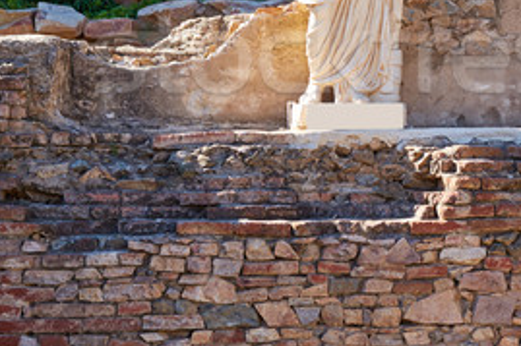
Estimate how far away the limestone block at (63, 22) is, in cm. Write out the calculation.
Opposite edges: (34, 15), (85, 24)
Actual span: about 36.4 cm
Apparent span = sqrt((85 - 34)^2 + (24 - 15)^2) = 52 px
Focal length: about 1330 px
Depth = focal length * actual span / apparent span = 1330 * 36.4 / 52 = 931.0 cm
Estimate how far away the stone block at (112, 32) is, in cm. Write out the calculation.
Opposite edges: (82, 33), (136, 33)
Actual span: about 38.3 cm
Apparent span = 136 - 82 = 54 px
Depth = focal length * actual span / apparent span = 1330 * 38.3 / 54 = 943.3 cm
